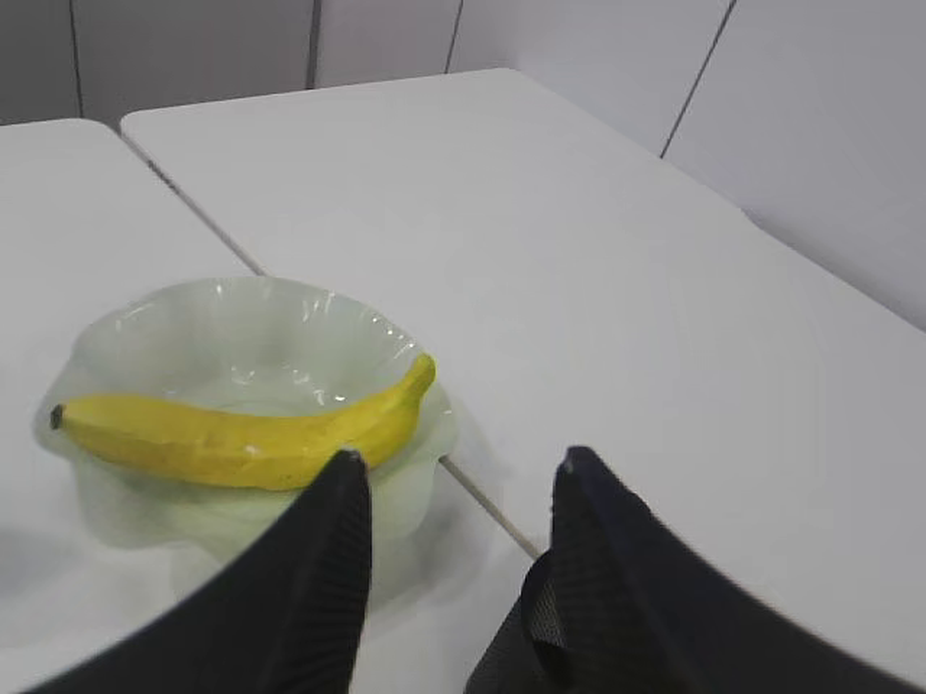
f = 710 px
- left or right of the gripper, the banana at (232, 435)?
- I'd say left.
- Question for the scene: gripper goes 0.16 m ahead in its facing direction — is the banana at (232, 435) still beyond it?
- yes
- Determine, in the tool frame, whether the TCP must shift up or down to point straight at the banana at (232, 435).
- You'd move down.
